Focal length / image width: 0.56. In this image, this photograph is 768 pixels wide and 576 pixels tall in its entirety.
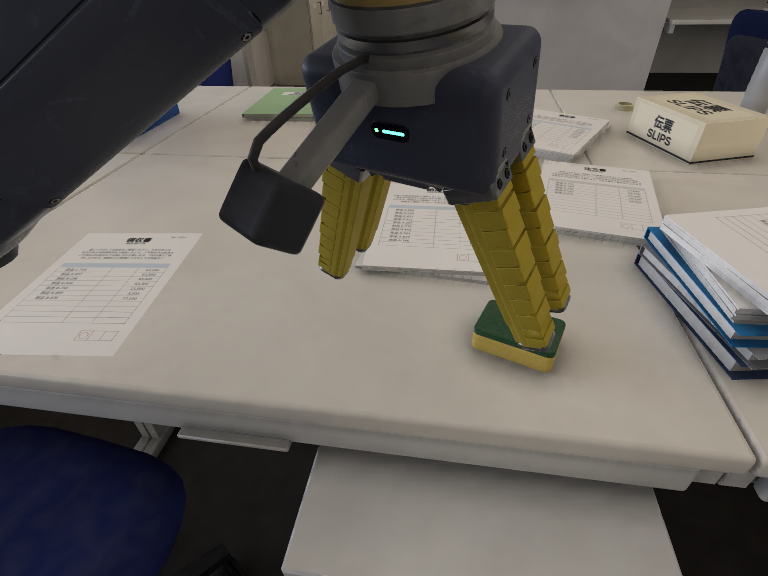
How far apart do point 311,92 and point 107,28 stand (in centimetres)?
5.8

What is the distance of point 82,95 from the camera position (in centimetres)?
13.3

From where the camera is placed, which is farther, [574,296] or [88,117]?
[574,296]

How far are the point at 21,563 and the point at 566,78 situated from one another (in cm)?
362.7

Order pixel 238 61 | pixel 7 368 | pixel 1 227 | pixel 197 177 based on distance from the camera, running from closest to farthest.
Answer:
pixel 1 227
pixel 7 368
pixel 197 177
pixel 238 61

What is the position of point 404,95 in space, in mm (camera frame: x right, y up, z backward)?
(8, 71, -163)

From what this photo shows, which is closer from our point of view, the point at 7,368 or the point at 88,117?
the point at 88,117

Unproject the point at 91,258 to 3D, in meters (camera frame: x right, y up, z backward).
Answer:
(-0.478, 0.048, -0.718)

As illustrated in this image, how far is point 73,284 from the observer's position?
661 mm

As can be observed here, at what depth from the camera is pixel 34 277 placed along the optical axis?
67.9 cm

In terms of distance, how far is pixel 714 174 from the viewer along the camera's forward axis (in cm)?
91.7

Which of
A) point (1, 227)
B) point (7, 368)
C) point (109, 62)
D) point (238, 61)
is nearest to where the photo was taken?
point (109, 62)

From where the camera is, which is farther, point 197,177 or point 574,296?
point 197,177

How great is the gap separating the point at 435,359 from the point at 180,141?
3.296ft

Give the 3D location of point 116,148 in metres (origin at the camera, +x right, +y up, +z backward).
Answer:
(-0.096, 0.050, -0.157)

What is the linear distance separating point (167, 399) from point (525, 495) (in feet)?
1.368

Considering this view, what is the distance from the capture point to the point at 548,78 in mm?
3152

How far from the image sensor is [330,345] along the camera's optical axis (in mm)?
544

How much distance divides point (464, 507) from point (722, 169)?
0.923 meters

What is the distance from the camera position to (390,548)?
0.450m

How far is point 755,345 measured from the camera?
1.551 ft

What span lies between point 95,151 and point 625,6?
11.870ft

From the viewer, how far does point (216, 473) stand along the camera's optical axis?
1.164 m
